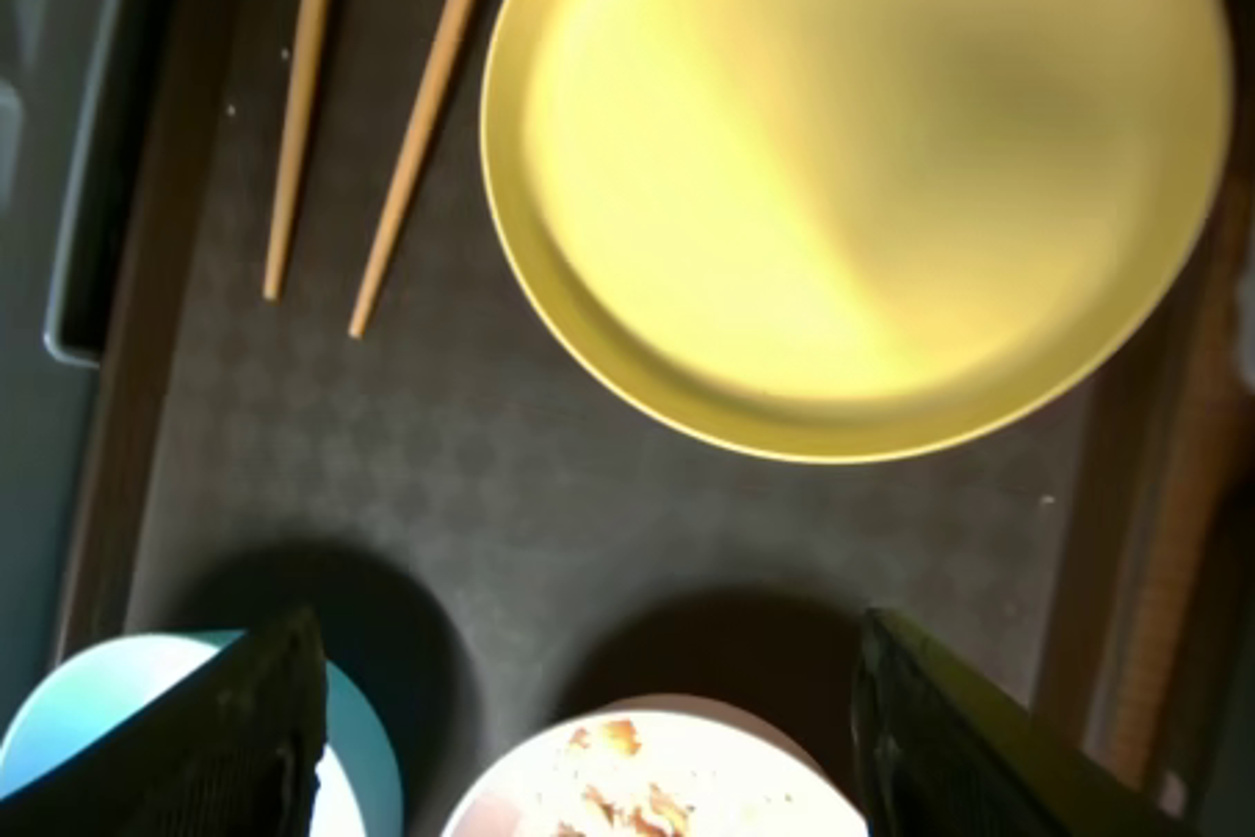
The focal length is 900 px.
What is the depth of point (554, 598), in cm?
26.4
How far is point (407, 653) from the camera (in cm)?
27.3
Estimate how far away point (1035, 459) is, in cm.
23.6
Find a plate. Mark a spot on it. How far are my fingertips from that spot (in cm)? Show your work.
Where the fingertips would meet: pixel (576, 687), depth ≈ 9.5 cm
Plate: pixel (858, 84), depth ≈ 24.7 cm
Forward = object depth − fingertip depth = 24.7 − 9.5 = 15.2 cm
Right of the fingertips ≈ 7.8 cm
Down from the fingertips ≈ -11.0 cm
Distance = √(forward² + right² + down²) = √(15.2² + 7.8² + (-11.0)²) = 20.3 cm
